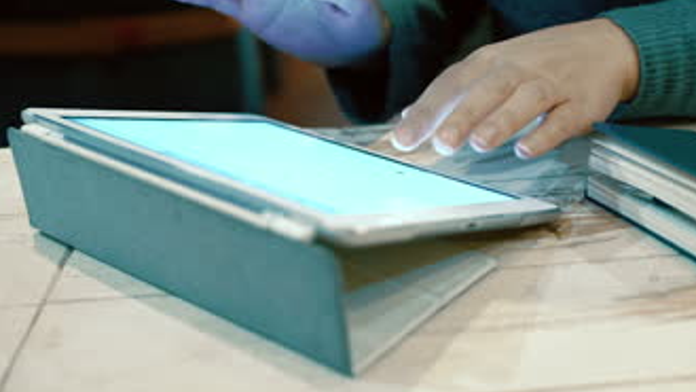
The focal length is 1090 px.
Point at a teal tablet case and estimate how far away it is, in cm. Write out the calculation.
Location: (242, 257)
Edges: (22, 185), (428, 316)
Apparent span = sqrt((428 - 22)^2 + (316 - 185)^2) = 427 px
Actual span: about 18.2 cm
Depth = focal length * actual span / apparent span = 1090 * 18.2 / 427 = 46.5 cm
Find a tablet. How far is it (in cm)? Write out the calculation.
Location: (295, 176)
Edges: (24, 113), (557, 215)
Apparent span = sqrt((557 - 24)^2 + (215 - 113)^2) = 543 px
Actual span: about 24.9 cm
Depth = focal length * actual span / apparent span = 1090 * 24.9 / 543 = 50.0 cm
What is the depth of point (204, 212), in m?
0.442
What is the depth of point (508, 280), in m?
0.497
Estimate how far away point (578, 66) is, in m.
0.620
